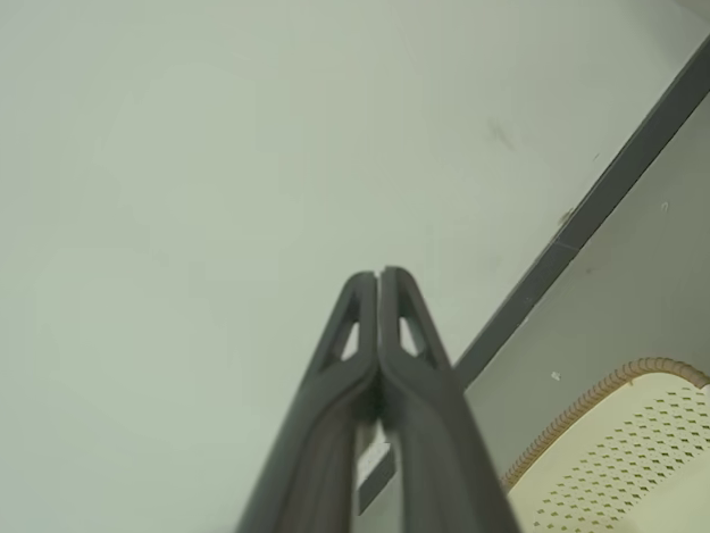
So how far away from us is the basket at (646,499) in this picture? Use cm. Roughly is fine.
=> 53 centimetres
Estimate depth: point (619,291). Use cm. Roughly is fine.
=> 64 centimetres
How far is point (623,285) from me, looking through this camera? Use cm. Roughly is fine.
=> 64 centimetres
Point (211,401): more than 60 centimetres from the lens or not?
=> Yep
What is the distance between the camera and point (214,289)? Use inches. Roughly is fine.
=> 28 inches
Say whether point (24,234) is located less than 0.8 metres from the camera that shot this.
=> Yep
